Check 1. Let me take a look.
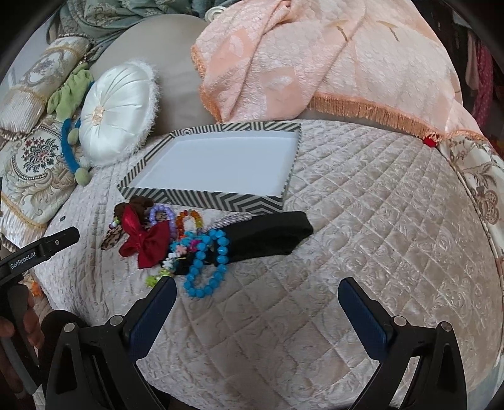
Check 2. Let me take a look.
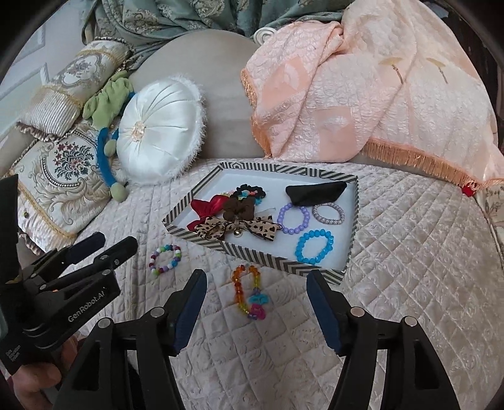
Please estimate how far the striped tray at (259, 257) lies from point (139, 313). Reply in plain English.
Straight line: 213 mm.
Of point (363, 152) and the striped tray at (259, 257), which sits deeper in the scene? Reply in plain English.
Point (363, 152) is further.
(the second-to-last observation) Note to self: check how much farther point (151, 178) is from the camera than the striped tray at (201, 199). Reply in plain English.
106 mm.
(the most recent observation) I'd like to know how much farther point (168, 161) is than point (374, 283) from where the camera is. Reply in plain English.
Around 282 mm, I think.
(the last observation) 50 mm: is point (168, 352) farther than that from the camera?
Yes
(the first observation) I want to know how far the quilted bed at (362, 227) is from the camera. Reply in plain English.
That's 220 mm.
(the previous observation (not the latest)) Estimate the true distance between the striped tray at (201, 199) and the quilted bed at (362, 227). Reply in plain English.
Roughly 221 mm in a straight line.
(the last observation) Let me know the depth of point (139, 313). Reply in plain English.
Estimated at 248 mm.
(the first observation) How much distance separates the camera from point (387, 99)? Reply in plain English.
Close to 335 mm.
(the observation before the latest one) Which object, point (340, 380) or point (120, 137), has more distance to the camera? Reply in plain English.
Point (120, 137) is the farther one.
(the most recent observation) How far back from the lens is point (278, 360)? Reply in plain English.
178 mm or so.
